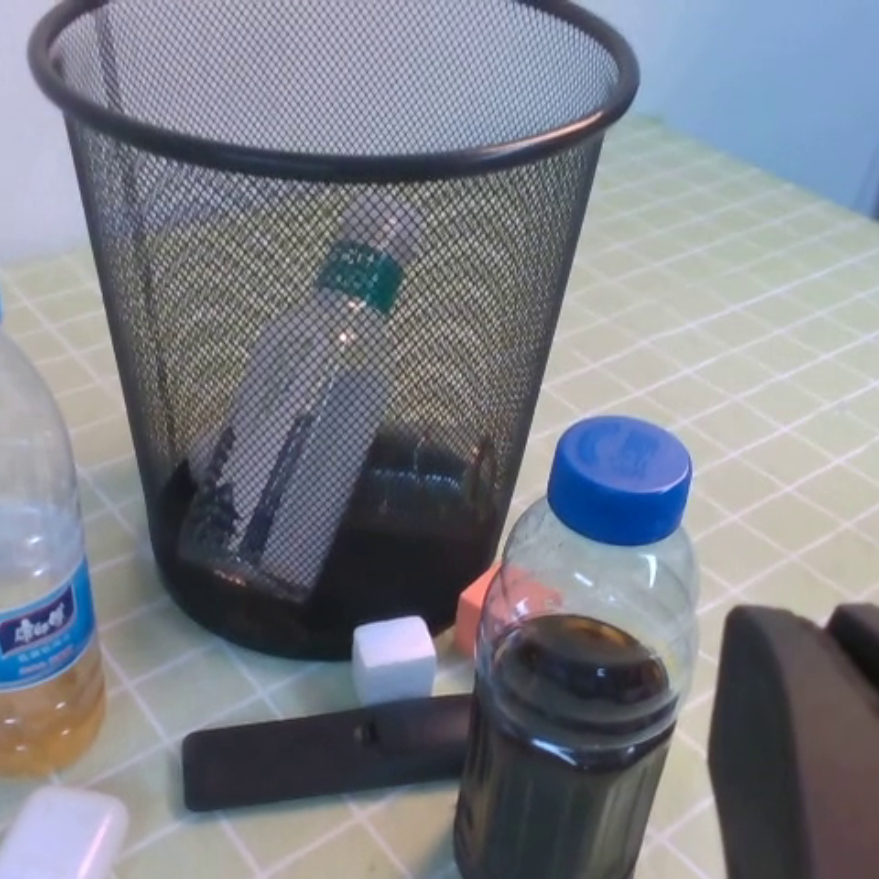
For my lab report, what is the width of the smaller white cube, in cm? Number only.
3.7

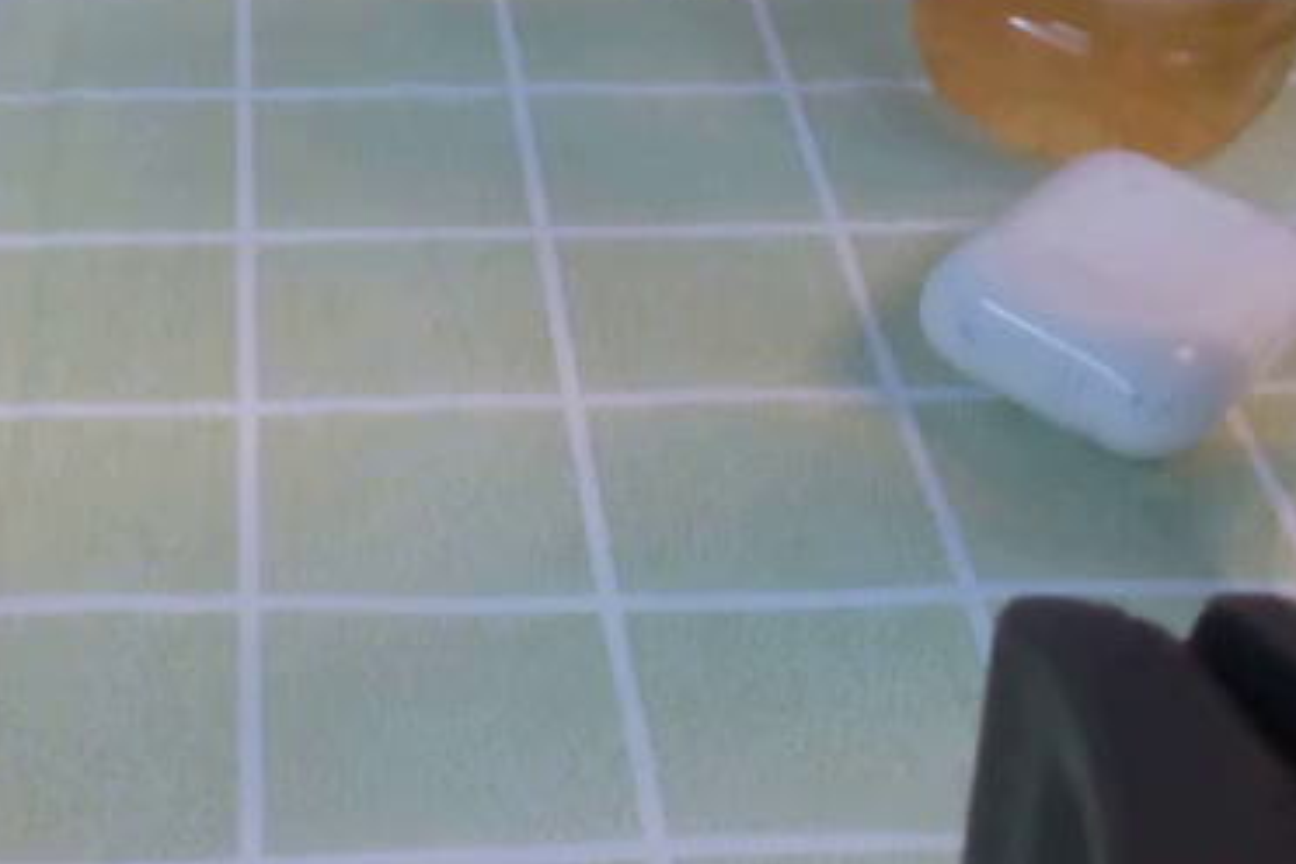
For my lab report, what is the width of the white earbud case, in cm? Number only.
4.2

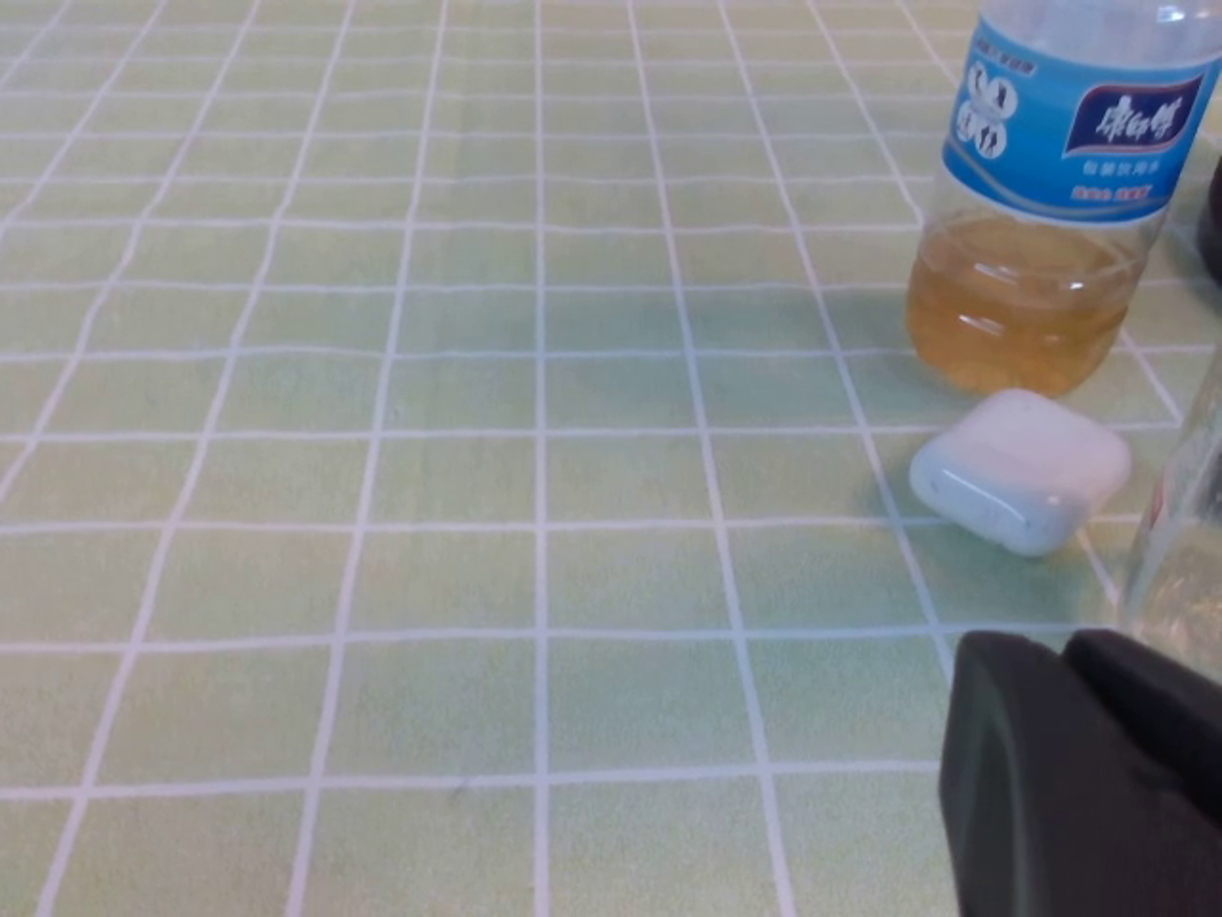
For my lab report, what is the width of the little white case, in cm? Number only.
4.1

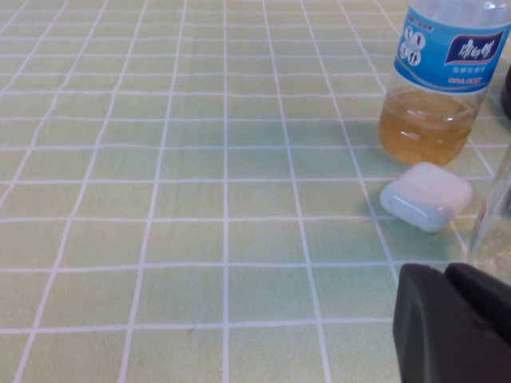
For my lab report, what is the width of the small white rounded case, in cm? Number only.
4.2

